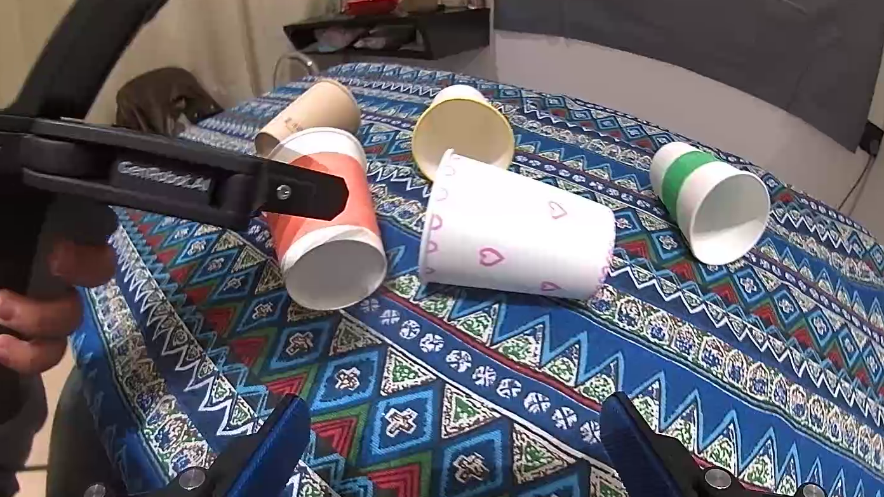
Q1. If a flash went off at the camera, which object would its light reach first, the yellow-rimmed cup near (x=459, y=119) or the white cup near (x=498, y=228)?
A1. The white cup

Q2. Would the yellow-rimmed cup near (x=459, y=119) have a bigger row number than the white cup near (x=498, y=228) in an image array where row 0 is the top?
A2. No

